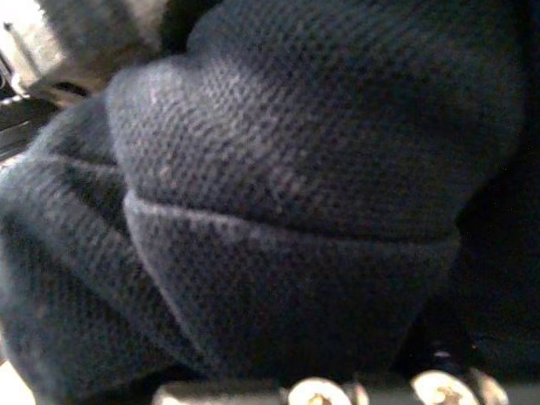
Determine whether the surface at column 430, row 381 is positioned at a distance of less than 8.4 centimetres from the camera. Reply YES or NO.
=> YES
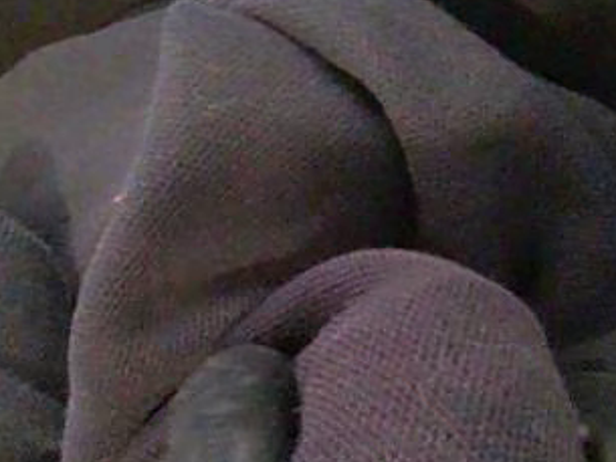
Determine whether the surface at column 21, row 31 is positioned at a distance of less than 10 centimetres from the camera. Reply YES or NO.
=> NO
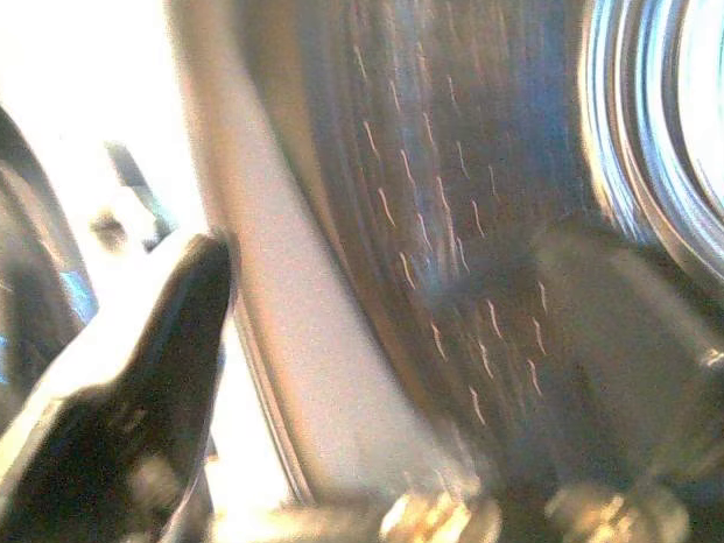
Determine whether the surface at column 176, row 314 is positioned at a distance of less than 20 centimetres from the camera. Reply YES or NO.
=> YES
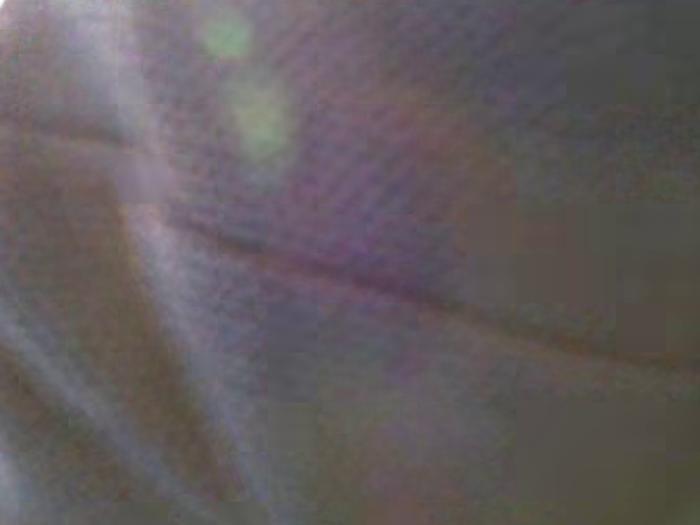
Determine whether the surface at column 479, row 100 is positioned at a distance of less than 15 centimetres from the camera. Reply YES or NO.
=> YES
